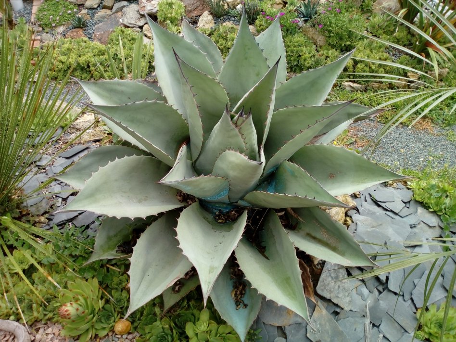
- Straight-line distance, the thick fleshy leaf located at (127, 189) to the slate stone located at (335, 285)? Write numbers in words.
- seventy-two centimetres
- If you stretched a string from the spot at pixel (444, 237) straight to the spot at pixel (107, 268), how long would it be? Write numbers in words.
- one hundred fifteen centimetres
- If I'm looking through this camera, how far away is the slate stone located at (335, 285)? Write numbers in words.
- one hundred forty-three centimetres
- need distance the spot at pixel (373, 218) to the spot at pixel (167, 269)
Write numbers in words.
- eighty-four centimetres
